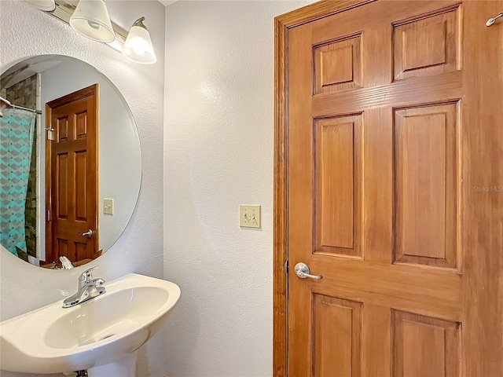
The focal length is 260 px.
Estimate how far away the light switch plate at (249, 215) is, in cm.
122.8
